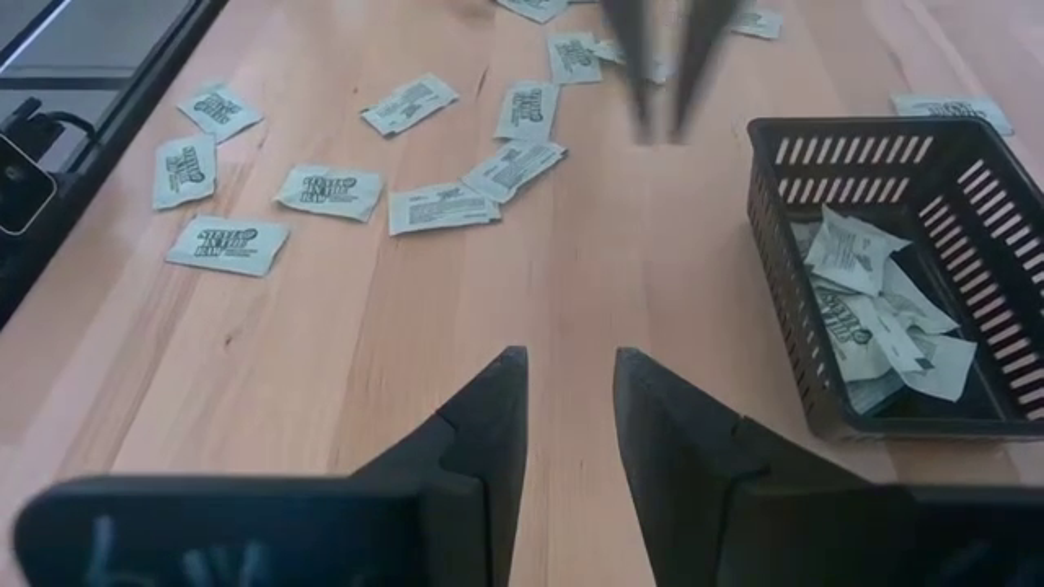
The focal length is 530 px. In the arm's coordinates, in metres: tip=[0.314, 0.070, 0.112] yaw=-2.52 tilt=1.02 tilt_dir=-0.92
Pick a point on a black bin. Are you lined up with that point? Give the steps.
Black bin: at (925, 176)
Going straight down, the gripper lands at: (563, 533)
Gap right in the picture ≈ 0.194 m
Gap up in the picture ≈ 0.163 m
Picture right, in the arm's axes = (cos(yaw), sin(yaw)) = (cos(-2.52), sin(-2.52)) = (-0.813, -0.582)
Picture up, in the arm's axes = (-sin(yaw), cos(yaw)) = (0.582, -0.813)
Move = gap right * picture right + gap up * picture up = 0.194 * (-0.813, -0.582) + 0.163 * (0.582, -0.813) = (-0.063, -0.245) m
Target = tip + move = (0.314, 0.070) + (-0.063, -0.245) = (0.251, -0.175) m
Distance to move = sqrt((-0.063)^2 + (-0.245)^2) = 0.253 m
Lined up (within 0.02 m)? 0.253 >= 0.02, so no
